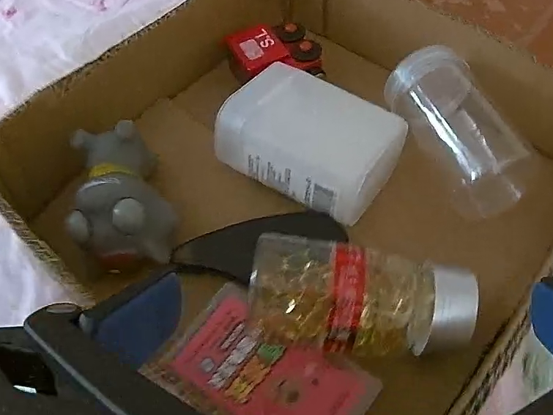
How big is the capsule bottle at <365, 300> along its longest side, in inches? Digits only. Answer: 3.6
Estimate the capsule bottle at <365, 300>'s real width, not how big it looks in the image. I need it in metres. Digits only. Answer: 0.045
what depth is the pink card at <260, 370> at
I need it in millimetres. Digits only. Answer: 222
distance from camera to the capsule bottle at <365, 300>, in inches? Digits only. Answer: 8.0
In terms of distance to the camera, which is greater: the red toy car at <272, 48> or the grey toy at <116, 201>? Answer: red toy car
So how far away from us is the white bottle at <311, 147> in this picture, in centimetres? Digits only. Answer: 26.4
